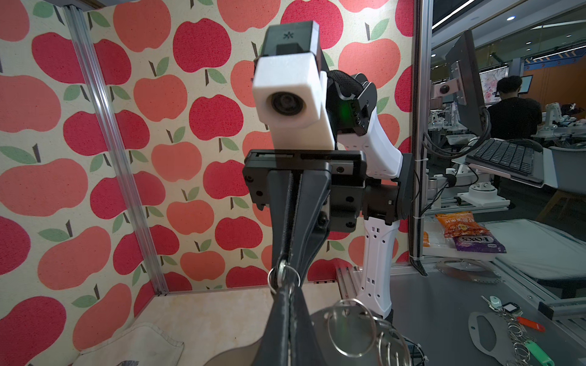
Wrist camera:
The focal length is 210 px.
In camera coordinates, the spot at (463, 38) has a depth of 469mm.
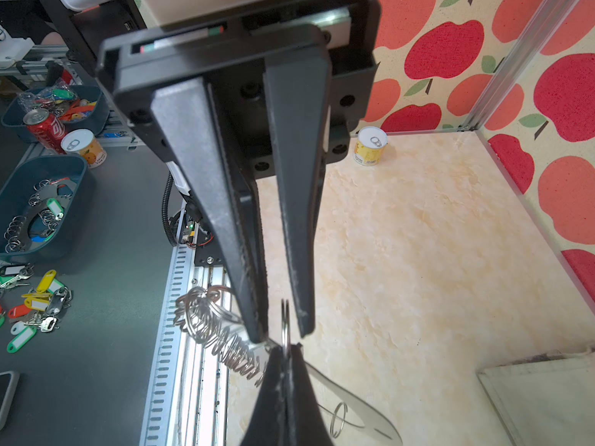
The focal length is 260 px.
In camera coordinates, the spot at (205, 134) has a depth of 78mm.
